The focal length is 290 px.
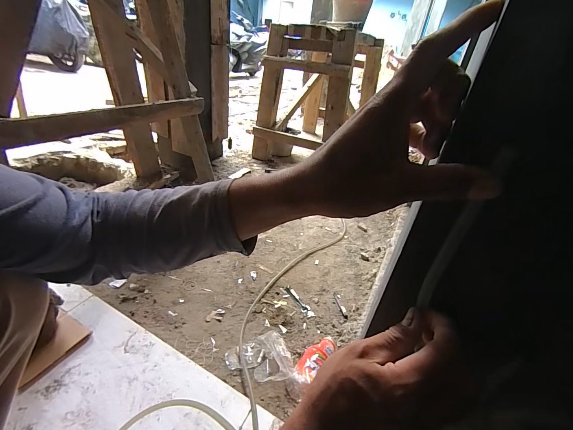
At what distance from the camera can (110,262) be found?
30.2 cm

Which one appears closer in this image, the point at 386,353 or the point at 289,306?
the point at 386,353

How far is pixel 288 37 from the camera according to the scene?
5.345 ft

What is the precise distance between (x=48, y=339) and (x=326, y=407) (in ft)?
2.334

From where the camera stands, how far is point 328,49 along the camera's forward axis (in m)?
1.601

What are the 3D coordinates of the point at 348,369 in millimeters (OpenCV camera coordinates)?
(49, 122, 231)

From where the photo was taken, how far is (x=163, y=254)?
29.4 centimetres

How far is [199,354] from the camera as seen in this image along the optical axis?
0.709 meters

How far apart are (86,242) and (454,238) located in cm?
32.7

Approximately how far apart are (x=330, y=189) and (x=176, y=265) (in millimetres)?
189

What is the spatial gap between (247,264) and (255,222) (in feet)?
2.708

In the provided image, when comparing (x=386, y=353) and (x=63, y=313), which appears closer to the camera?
(x=386, y=353)

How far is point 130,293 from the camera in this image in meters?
0.848

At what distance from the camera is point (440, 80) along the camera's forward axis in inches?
7.93

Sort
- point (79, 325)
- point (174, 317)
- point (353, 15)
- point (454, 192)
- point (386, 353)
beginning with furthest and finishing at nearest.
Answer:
point (353, 15) > point (174, 317) > point (79, 325) > point (386, 353) > point (454, 192)

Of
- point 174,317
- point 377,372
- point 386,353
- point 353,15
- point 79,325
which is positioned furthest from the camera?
point 353,15

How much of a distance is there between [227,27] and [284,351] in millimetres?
1631

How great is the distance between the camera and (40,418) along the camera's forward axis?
52.4cm

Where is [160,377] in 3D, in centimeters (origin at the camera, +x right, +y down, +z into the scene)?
(-26.3, 34.0, 60.9)

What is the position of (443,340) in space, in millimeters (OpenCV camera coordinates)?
(117, 94, 217)

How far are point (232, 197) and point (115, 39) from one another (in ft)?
3.886

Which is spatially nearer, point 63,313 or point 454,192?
point 454,192

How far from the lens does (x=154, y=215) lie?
0.289m
